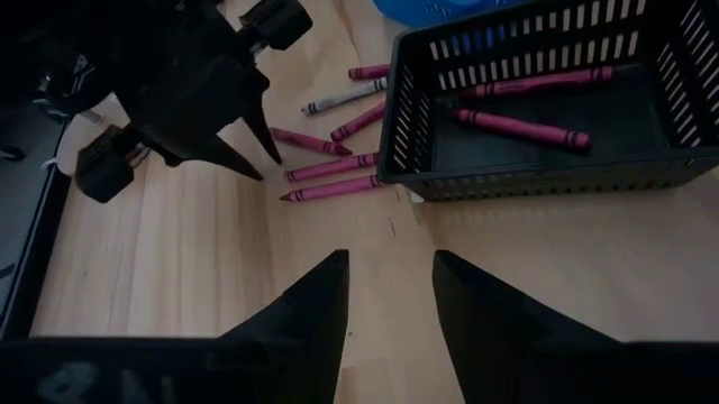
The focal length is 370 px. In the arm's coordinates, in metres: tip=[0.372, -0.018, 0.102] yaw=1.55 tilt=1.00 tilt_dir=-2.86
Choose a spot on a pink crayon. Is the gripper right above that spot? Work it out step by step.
Pink crayon: pixel (345, 164)
Going straight down, the gripper lands at: (466, 341)
Offset right in the image: about -0.065 m
Offset up in the image: about 0.130 m
Image right, in the arm's axes = (cos(yaw), sin(yaw)) = (cos(1.55), sin(1.55)) = (0.021, 1.000)
Image up, in the arm's axes = (-sin(yaw), cos(yaw)) = (-1.000, 0.021)
Move = offset right * image right + offset up * image up = -0.065 * (0.021, 1.000) + 0.130 * (-1.000, 0.021) = (-0.131, -0.062) m
Goal = tip + move = (0.372, -0.018) + (-0.131, -0.062) = (0.241, -0.080) m
Distance to move = sqrt((-0.131)^2 + (-0.062)^2) = 0.145 m
Lined up (within 0.02 m)? 0.145 >= 0.02, so no
